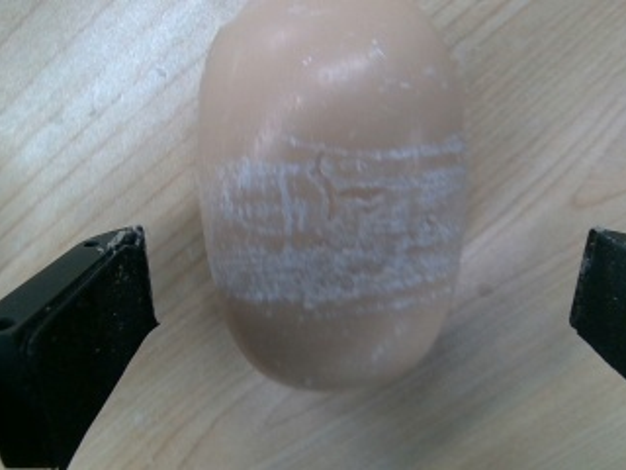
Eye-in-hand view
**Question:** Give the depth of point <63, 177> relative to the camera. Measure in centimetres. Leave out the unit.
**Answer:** 10.4

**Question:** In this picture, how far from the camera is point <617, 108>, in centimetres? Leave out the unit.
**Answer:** 11.0

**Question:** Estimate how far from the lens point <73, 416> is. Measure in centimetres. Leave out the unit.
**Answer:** 6.7

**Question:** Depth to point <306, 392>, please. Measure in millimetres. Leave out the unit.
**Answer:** 129

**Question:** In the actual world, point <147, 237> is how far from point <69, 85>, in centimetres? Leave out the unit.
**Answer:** 4.0

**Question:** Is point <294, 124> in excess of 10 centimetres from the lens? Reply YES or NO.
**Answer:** NO

